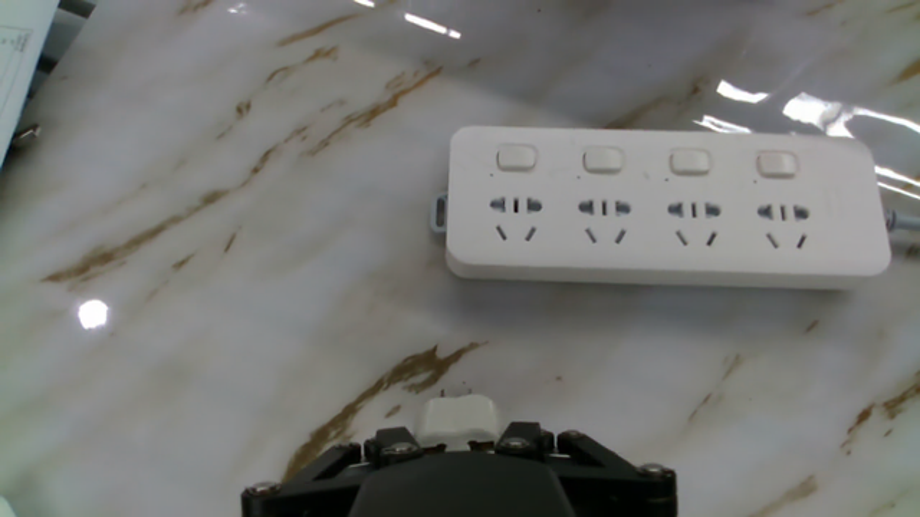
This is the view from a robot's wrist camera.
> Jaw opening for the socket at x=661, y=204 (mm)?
77 millimetres
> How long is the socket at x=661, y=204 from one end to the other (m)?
0.207 metres
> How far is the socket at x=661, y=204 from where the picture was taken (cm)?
30.8 centimetres
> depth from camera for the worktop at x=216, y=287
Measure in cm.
32.2 centimetres
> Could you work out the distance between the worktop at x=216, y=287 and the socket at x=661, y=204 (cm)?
22.1 centimetres
